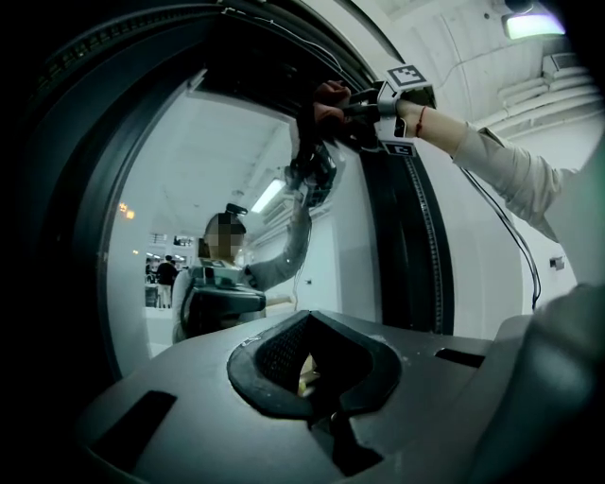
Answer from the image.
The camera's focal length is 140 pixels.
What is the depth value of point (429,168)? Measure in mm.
384 millimeters
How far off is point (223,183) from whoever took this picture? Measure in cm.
224.1 centimeters
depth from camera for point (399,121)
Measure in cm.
16.6 centimeters
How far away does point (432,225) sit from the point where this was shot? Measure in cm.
34.4 centimeters
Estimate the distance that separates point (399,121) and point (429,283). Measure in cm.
40.1 centimeters
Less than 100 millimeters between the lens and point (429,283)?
No
